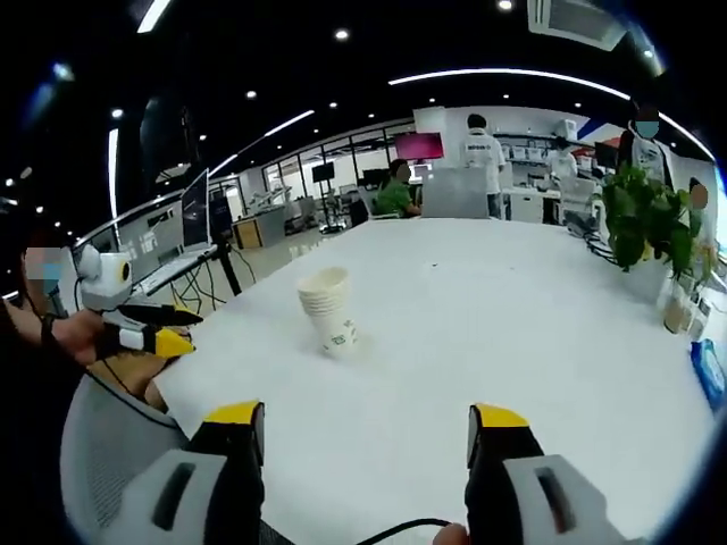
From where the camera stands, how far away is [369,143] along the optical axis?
4.70 metres

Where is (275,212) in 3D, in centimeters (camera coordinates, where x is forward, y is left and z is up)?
(460.7, 189.3, 161.5)

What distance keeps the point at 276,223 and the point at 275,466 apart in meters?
5.06

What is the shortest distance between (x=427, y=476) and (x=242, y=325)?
0.46 metres

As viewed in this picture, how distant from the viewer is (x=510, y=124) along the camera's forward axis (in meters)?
3.19

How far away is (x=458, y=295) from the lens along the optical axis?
17.53 inches

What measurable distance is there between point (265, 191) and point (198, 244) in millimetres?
5625

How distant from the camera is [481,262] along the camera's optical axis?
22.32 inches

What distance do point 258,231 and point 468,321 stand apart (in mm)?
4774

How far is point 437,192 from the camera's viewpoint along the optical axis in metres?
1.54

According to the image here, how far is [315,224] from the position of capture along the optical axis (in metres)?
5.25

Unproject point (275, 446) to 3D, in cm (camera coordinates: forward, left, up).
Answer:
(21.5, 10.2, -17.9)

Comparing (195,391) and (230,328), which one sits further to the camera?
(230,328)

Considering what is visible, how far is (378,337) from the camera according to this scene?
1.226 feet

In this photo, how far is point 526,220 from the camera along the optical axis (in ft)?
7.16

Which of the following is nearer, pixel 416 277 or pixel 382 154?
pixel 416 277
